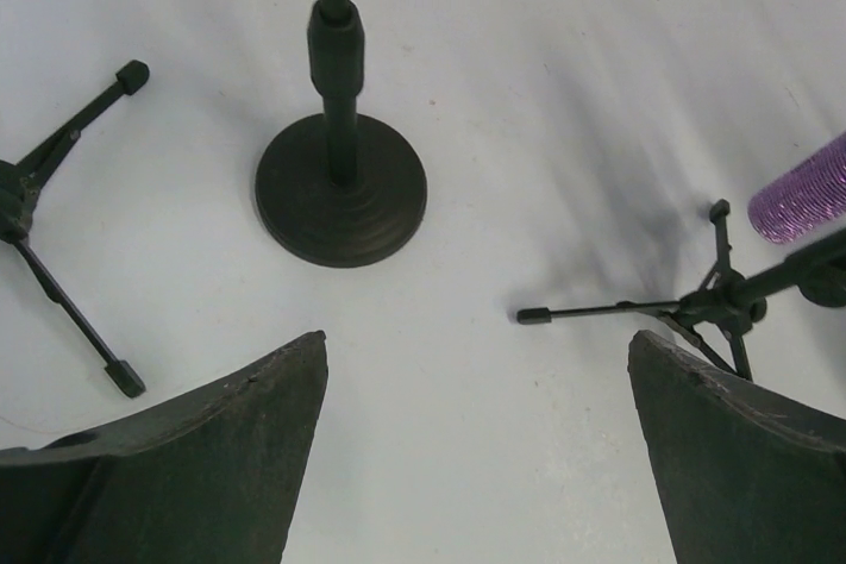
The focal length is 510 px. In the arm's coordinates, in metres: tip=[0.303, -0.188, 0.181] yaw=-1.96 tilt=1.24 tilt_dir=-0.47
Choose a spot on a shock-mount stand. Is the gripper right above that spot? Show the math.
Shock-mount stand: pixel (7, 183)
Going straight down, the gripper lands at: (421, 411)
Offset right in the picture ≈ -0.223 m
Offset up in the picture ≈ 0.106 m
Picture right, in the arm's axes = (cos(yaw), sin(yaw)) = (cos(-1.96), sin(-1.96)) = (-0.379, -0.925)
Picture up, in the arm's axes = (-sin(yaw), cos(yaw)) = (0.925, -0.379)
Move = offset right × picture right + offset up × picture up = -0.223 × (-0.379, -0.925) + 0.106 × (0.925, -0.379) = (0.183, 0.166) m
New position = tip + move = (0.303, -0.188) + (0.183, 0.166) = (0.486, -0.022) m
Length of the move = √(0.183² + 0.166²) = 0.247 m
Lined up (within 0.02 m)? 0.247 ≥ 0.02, so no
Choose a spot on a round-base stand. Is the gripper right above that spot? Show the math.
Round-base stand: pixel (344, 225)
Going straight down, the gripper lands at: (421, 411)
Offset right in the picture ≈ -0.054 m
Offset up in the picture ≈ 0.111 m
Picture right, in the arm's axes = (cos(yaw), sin(yaw)) = (cos(-1.96), sin(-1.96)) = (-0.379, -0.925)
Picture up, in the arm's axes = (-sin(yaw), cos(yaw)) = (0.925, -0.379)
Move = offset right × picture right + offset up × picture up = -0.054 × (-0.379, -0.925) + 0.111 × (0.925, -0.379) = (0.123, 0.008) m
New position = tip + move = (0.303, -0.188) + (0.123, 0.008) = (0.426, -0.180) m
Length of the move = √(0.123² + 0.008²) = 0.123 m
Lined up (within 0.02 m)? 0.123 ≥ 0.02, so no
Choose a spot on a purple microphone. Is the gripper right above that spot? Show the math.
Purple microphone: pixel (838, 177)
Going straight down, the gripper lands at: (421, 411)
Offset right in the picture ≈ 0.203 m
Offset up in the picture ≈ 0.109 m
Picture right, in the arm's axes = (cos(yaw), sin(yaw)) = (cos(-1.96), sin(-1.96)) = (-0.379, -0.925)
Picture up, in the arm's axes = (-sin(yaw), cos(yaw)) = (0.925, -0.379)
Move = offset right × picture right + offset up × picture up = 0.203 × (-0.379, -0.925) + 0.109 × (0.925, -0.379) = (0.024, -0.229) m
New position = tip + move = (0.303, -0.188) + (0.024, -0.229) = (0.327, -0.417) m
Length of the move = √(0.024² + (-0.229)²) = 0.230 m
Lined up (within 0.02 m)? 0.230 ≥ 0.02, so no
